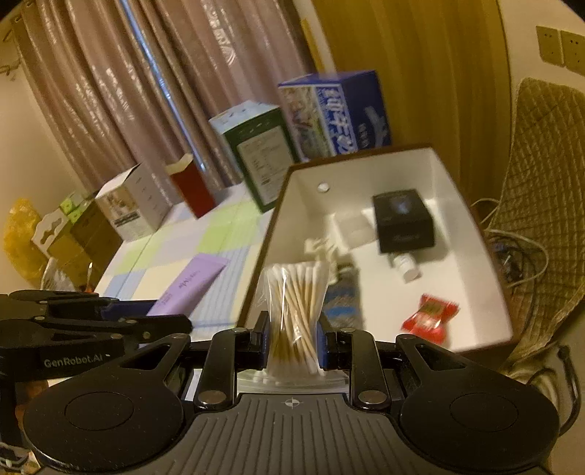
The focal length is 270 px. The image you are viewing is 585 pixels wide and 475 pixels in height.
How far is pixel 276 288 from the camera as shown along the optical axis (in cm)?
14.4

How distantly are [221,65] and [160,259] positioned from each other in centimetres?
112.7

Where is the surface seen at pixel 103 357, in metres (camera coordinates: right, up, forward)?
(-0.109, -0.060, 0.122)

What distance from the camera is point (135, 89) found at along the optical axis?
1176 millimetres

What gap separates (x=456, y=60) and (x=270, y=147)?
524 mm

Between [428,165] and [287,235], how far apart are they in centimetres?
25.9

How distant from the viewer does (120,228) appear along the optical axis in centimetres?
70.9

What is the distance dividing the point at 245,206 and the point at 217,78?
1039 mm

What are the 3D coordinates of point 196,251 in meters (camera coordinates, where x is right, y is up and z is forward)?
(-0.211, 0.004, 0.581)

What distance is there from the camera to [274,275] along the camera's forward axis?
0.148m

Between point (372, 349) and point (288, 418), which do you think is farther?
point (372, 349)

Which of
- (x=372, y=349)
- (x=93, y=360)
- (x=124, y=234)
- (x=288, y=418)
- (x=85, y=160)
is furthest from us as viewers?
(x=85, y=160)

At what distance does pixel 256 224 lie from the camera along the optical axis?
573 mm

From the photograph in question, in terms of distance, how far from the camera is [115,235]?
133.8cm

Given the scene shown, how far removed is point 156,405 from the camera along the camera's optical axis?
1.94 inches

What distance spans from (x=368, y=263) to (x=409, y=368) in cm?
33.6

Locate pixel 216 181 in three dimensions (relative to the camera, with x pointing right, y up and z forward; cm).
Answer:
(-45.7, 43.3, 158.7)

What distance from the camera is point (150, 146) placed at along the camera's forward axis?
1.440 meters

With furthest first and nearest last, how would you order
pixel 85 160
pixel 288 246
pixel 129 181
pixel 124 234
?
pixel 85 160, pixel 124 234, pixel 129 181, pixel 288 246

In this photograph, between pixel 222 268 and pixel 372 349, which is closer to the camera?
pixel 372 349

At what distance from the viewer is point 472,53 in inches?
17.00

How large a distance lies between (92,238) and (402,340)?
4.946 feet

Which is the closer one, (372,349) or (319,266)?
(372,349)
